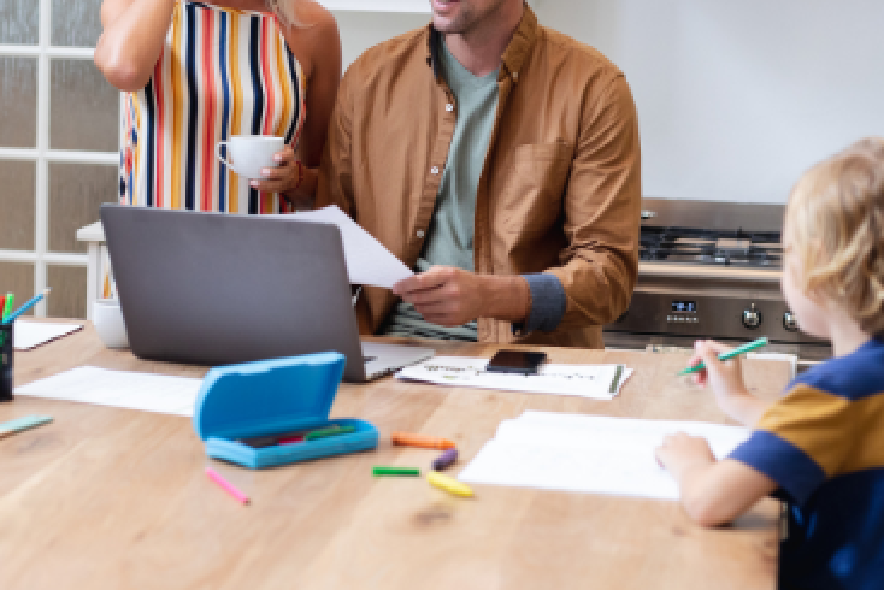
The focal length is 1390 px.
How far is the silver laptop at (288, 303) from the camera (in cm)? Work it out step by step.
Edge pixels: (121, 316), (431, 349)
Actual span across the line of sight ≈ 36.9 cm
Apparent span = √((431 − 121)² + (349 − 316)²) = 312 px
Distance = focal length × actual span / apparent span = 1390 × 36.9 / 312 = 164.4 cm
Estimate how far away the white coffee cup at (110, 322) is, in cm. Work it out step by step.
Edge pixels: (102, 298), (115, 348)
Actual span across the line of sight ≈ 6.8 cm
Apparent span = √((115 − 102)² + (348 − 298)²) = 52 px
Distance = focal length × actual span / apparent span = 1390 × 6.8 / 52 = 181.8 cm
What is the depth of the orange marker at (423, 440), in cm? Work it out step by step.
Edge pixels: (391, 437), (455, 445)
Actual span across the line of sight ≈ 6.4 cm
Apparent span = √((455 − 391)² + (445 − 437)²) = 64 px
Distance = focal length × actual span / apparent span = 1390 × 6.4 / 64 = 139.0 cm
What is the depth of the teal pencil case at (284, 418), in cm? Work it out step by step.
Edge pixels: (206, 451), (374, 426)
Actual span across the line of sight ≈ 16.7 cm
Apparent span = √((374 − 206)² + (451 − 426)²) = 170 px
Distance = focal length × actual span / apparent span = 1390 × 16.7 / 170 = 136.5 cm
